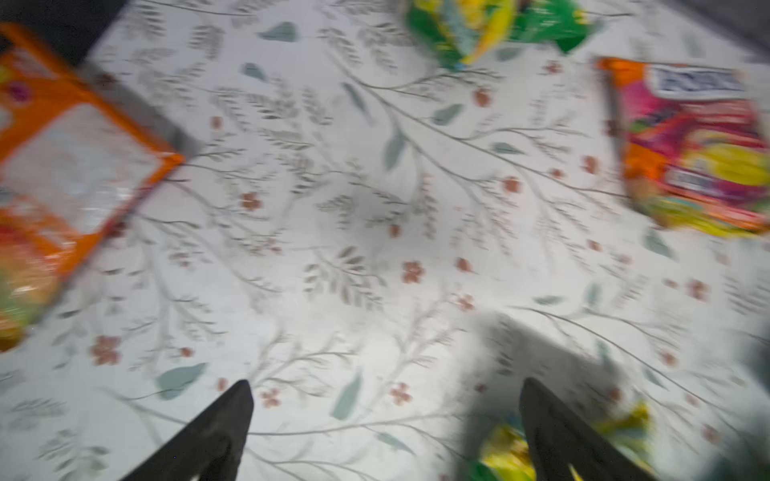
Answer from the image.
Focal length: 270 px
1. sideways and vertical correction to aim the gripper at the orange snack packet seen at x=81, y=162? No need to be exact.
19 cm left, 5 cm up
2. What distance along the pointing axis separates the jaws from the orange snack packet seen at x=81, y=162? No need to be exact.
About 11 cm
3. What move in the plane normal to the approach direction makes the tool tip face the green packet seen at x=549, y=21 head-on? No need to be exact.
12 cm right, 13 cm up
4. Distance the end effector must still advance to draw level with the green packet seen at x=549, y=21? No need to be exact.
About 19 cm
